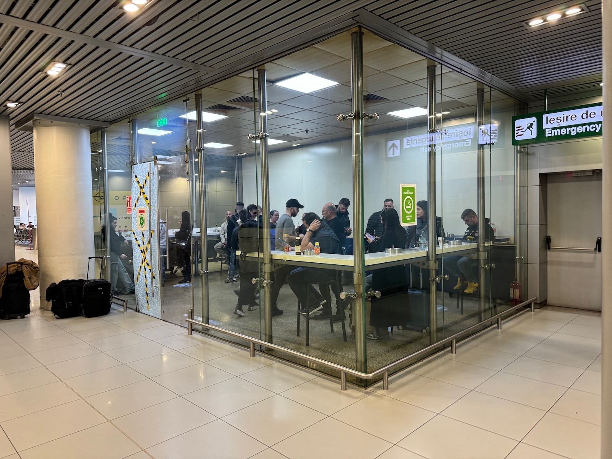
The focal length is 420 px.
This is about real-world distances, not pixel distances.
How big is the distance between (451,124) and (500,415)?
9.90 feet

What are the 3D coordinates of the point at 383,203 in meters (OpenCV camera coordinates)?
(0.72, -0.24, 3.92)

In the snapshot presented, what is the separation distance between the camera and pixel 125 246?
276 inches

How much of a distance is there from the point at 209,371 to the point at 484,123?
4448 mm

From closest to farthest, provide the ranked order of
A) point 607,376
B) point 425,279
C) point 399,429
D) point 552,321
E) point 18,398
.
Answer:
point 607,376 → point 399,429 → point 18,398 → point 425,279 → point 552,321

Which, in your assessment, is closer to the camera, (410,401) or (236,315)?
(410,401)

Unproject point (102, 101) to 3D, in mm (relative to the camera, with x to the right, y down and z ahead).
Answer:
(-2915, -1836, 6027)

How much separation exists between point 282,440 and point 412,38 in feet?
11.9

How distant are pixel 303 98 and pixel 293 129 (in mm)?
329

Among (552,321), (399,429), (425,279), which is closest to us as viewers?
(399,429)

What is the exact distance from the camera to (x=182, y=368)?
13.7ft

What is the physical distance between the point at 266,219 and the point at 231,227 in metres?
0.57

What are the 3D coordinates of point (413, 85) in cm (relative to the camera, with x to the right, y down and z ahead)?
(109, -146, 428)

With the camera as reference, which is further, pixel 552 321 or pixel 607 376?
pixel 552 321

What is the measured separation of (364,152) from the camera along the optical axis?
3.71 meters

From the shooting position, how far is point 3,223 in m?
6.71

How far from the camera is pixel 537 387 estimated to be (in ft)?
11.8

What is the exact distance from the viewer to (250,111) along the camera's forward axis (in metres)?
4.65

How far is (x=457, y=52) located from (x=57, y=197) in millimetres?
6237

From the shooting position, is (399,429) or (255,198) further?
(255,198)

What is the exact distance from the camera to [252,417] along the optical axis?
3129 mm

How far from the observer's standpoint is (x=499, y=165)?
18.9ft

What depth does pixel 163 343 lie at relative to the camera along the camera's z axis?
504 cm
